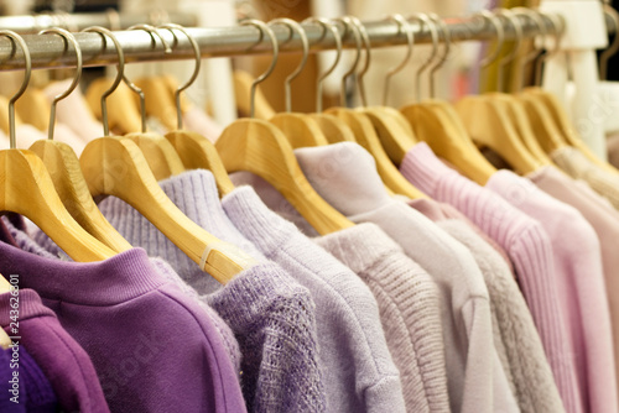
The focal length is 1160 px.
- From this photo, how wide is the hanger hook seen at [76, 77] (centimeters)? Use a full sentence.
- A gripper closing on the hanger hook seen at [76, 77] needs an opening of about 5.1 centimeters.
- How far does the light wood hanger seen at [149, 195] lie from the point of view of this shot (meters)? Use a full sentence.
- The light wood hanger seen at [149, 195] lies at roughly 1.015 meters from the camera.
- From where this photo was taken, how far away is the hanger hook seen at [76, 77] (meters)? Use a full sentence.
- The hanger hook seen at [76, 77] lies at roughly 1.013 meters from the camera.
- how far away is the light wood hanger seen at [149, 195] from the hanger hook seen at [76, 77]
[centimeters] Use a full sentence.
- The real-world distance between the hanger hook seen at [76, 77] and the light wood hanger seen at [149, 195] is approximately 12.1 centimeters.
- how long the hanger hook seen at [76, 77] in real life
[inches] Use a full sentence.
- In the real world, the longest dimension of the hanger hook seen at [76, 77] is about 3.7 inches.
